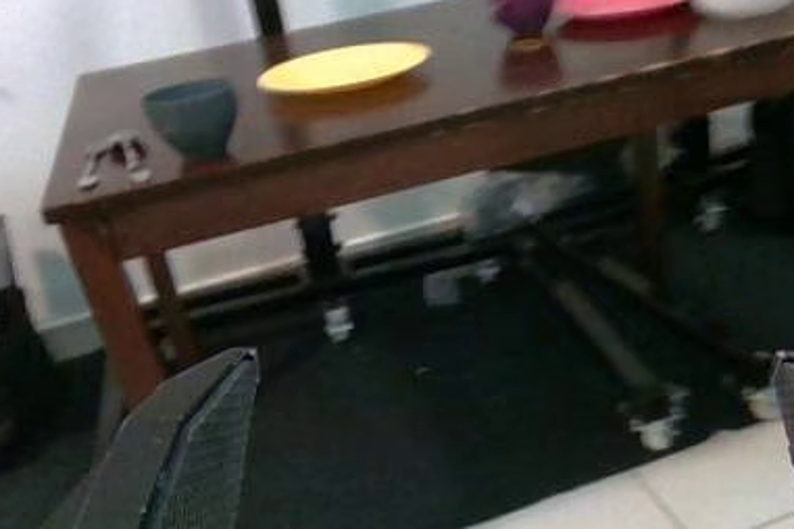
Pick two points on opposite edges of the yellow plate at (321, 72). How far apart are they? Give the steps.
Physical span ≈ 19.6 cm
Endpoints: (257, 83), (427, 55)
Span in pixels = √((427 − 257)² + (83 − 55)²) = 172 px
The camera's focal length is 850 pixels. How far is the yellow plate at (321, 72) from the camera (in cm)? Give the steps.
Distance from the camera = focal length × physical span / span in pixels = 850 × 19.6 / 172 = 96.9 cm
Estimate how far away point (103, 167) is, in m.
0.79
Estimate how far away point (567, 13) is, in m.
1.08
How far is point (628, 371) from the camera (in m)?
1.24
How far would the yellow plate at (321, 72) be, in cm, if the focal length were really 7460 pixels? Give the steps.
Distance from the camera = focal length × physical span / span in pixels = 7460 × 19.6 / 172 = 850.1 cm
